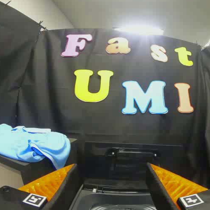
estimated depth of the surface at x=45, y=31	121.1 centimetres
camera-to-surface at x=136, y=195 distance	40.5 centimetres
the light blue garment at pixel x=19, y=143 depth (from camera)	26.8 centimetres
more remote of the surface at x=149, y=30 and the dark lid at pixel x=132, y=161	the surface at x=149, y=30
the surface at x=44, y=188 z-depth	8.7 centimetres
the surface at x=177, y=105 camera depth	97.8 centimetres
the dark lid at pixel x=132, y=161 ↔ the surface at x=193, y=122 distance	81.4 centimetres
